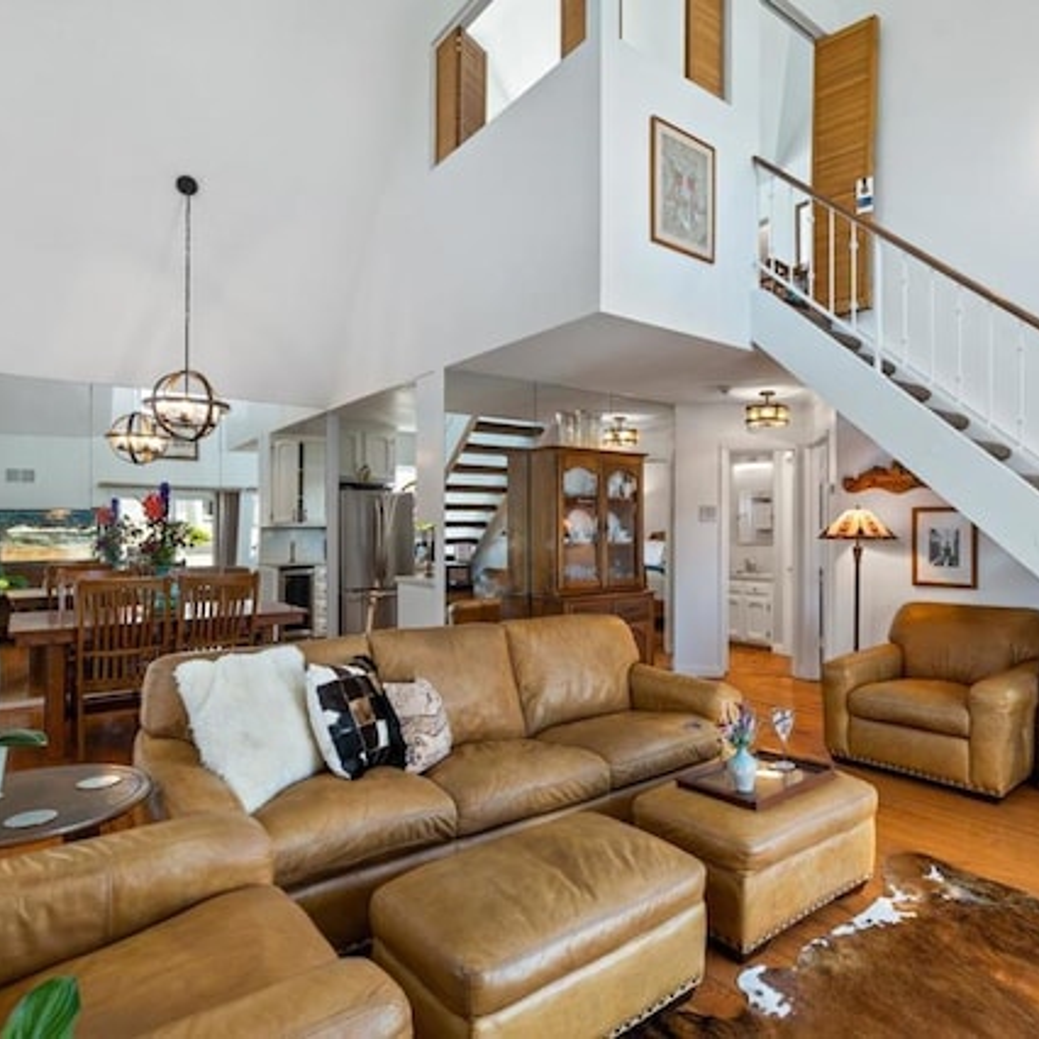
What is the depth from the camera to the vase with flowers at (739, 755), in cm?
254.7
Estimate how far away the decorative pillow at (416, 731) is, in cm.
277.9
